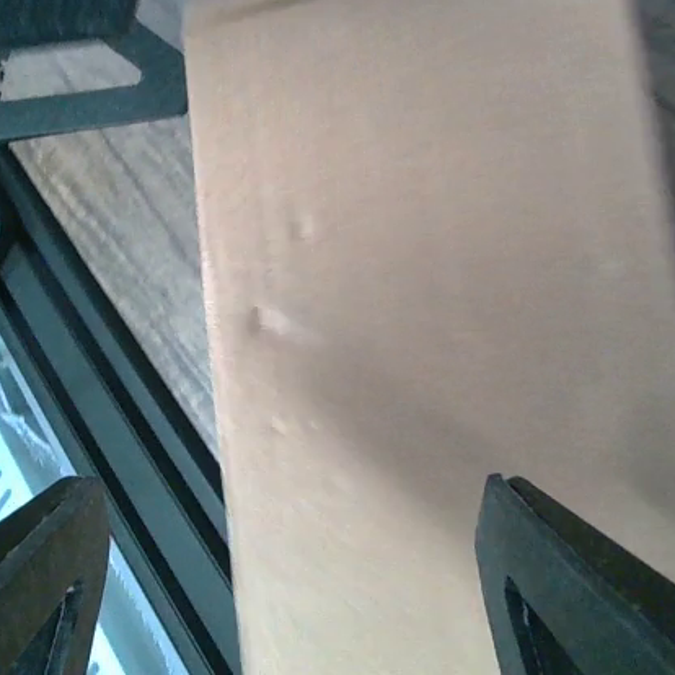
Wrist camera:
What's the distance from the claw tips to the box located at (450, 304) in metres? 0.061 m.
